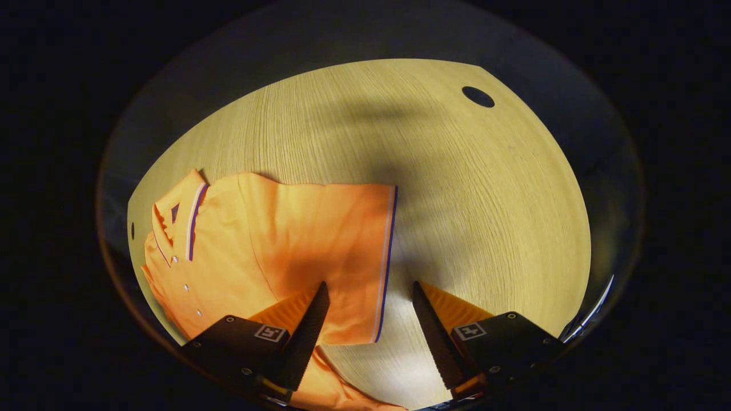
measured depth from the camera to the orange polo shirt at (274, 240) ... 13.9 cm
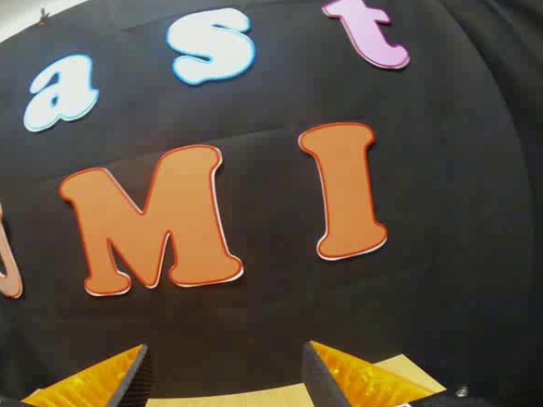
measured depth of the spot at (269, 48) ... 60.2 cm
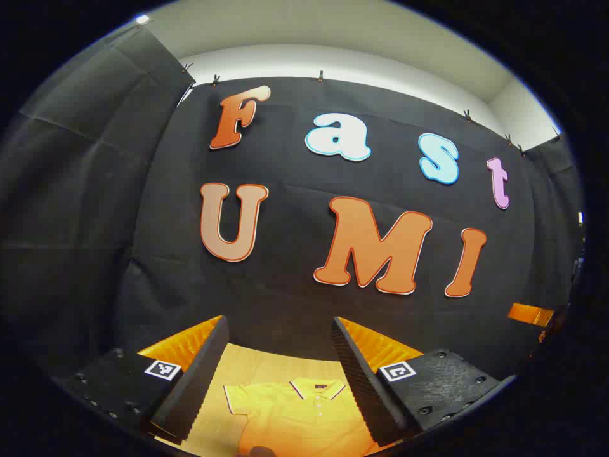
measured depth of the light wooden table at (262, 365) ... 56.9 cm
